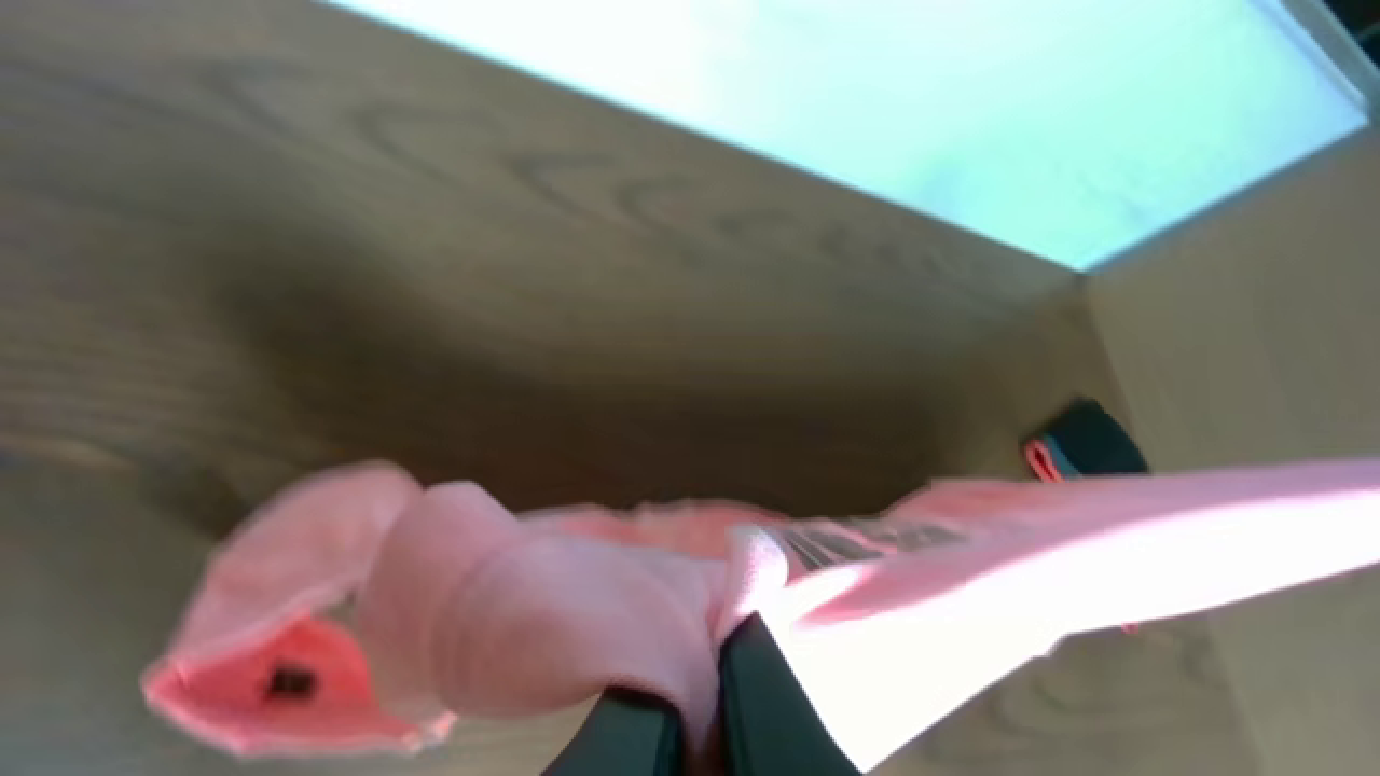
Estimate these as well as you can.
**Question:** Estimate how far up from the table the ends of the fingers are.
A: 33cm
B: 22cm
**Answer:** A

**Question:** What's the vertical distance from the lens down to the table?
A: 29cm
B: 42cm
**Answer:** B

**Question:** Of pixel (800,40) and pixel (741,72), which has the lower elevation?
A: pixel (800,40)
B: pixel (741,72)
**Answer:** B

